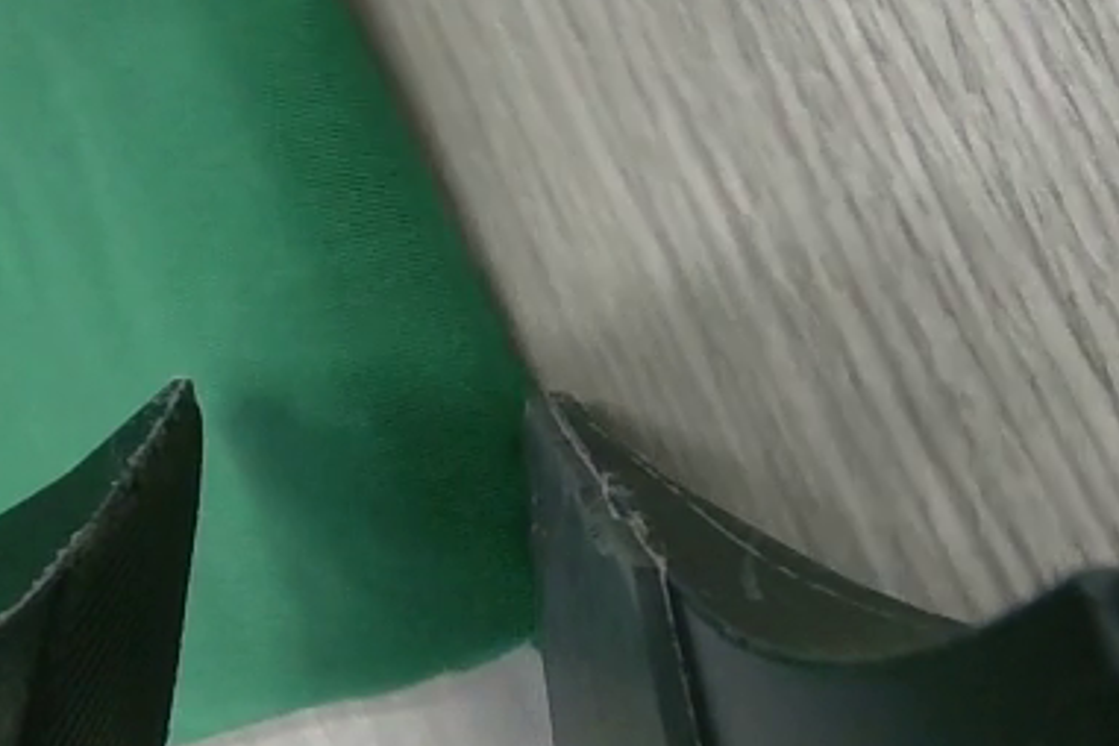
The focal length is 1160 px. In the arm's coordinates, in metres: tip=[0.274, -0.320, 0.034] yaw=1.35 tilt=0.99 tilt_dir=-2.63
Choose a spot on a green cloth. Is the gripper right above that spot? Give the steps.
Green cloth: at (16, 148)
Going straight down, the gripper lands at: (445, 386)
Gap right in the image ≈ -0.098 m
Gap up in the image ≈ 0.026 m
Image right, in the arm's axes = (cos(yaw), sin(yaw)) = (cos(1.35), sin(1.35)) = (0.219, 0.976)
Image up, in the arm's axes = (-sin(yaw), cos(yaw)) = (-0.976, 0.219)
Move = gap right × image right + gap up × image up = -0.098 × (0.219, 0.976) + 0.026 × (-0.976, 0.219) = (-0.047, -0.090) m
New position = tip + move = (0.274, -0.320) + (-0.047, -0.090) = (0.227, -0.410) m
Length of the move = √((-0.047)² + (-0.090)²) = 0.102 m
Lined up (within 0.02 m)? 0.102 ≥ 0.02, so no
